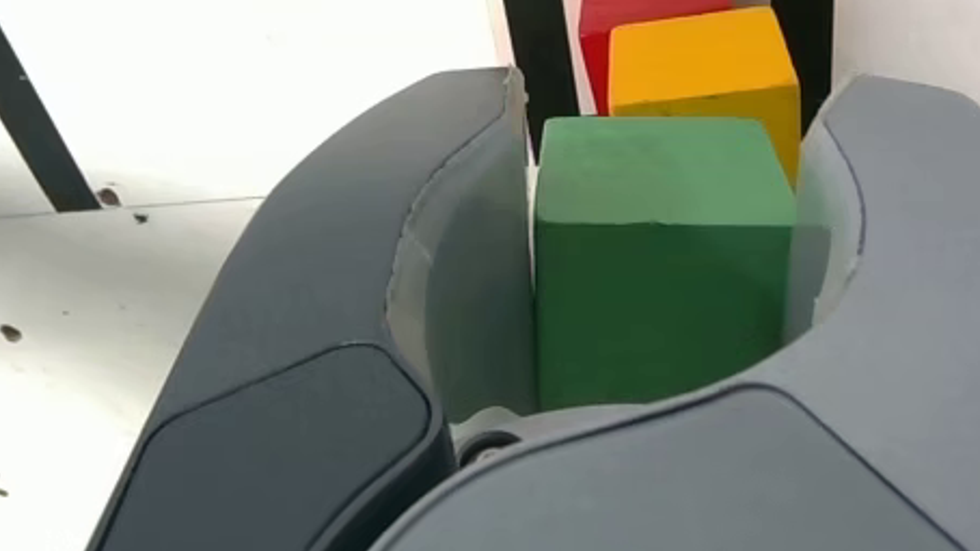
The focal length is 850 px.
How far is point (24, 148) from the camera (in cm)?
30.9
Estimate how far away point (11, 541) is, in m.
0.47
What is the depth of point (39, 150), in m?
0.31
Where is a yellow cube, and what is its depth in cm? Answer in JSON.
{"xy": [724, 63], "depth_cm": 18.9}
